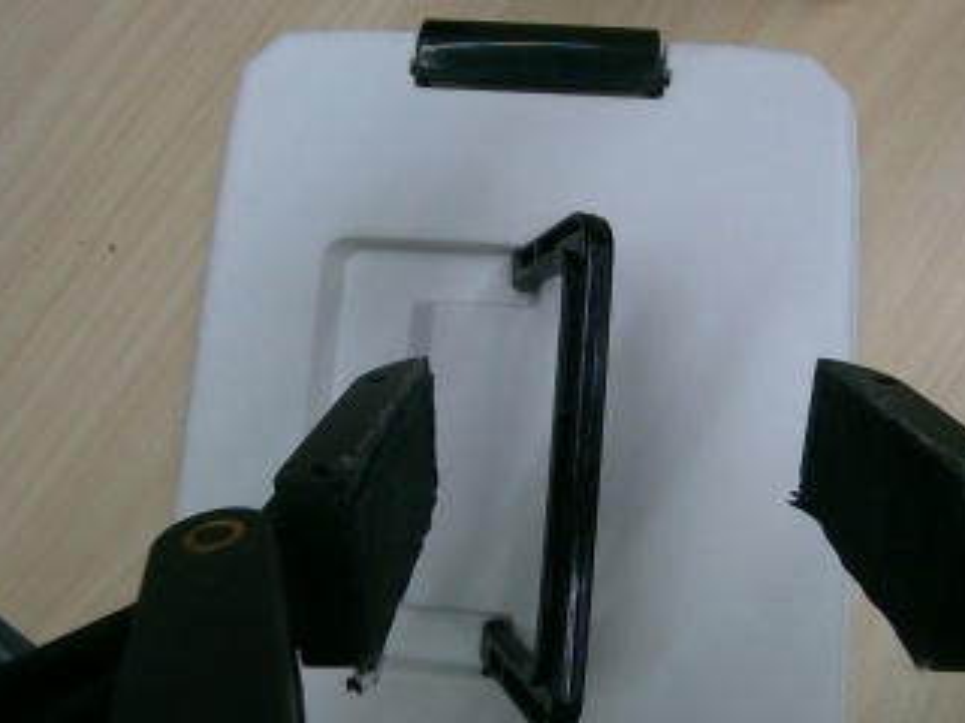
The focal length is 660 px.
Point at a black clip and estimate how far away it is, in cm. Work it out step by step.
Pixel: (541, 58)
Endpoints: (414, 52), (664, 64)
Span in pixels = √((664 − 414)² + (64 − 52)²) = 250 px
True span ≈ 6.8 cm
Depth = focal length × true span ÷ span in pixels = 660 × 6.8 ÷ 250 = 18.0 cm
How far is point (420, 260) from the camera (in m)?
0.178
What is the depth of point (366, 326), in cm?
17.7
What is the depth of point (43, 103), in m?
0.215
